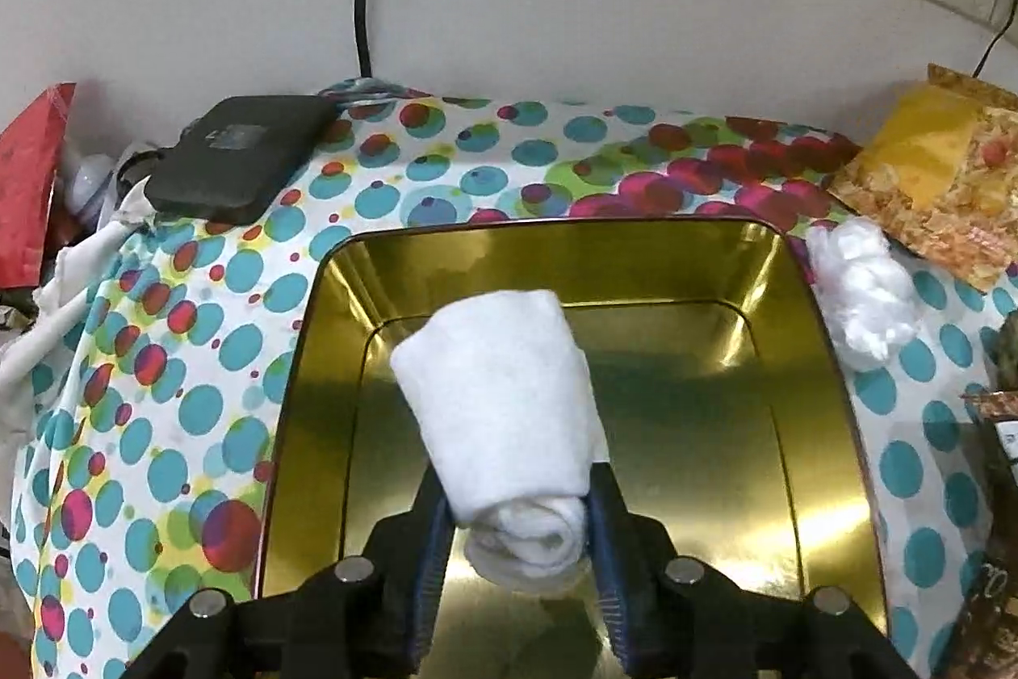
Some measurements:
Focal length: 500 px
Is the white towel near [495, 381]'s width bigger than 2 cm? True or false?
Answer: True.
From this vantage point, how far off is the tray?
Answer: Roughly 16.8 cm.
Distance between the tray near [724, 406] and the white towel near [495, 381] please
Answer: Roughly 10.1 cm.
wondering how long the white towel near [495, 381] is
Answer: Roughly 7.1 cm.
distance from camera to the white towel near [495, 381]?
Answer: Roughly 10.9 cm.
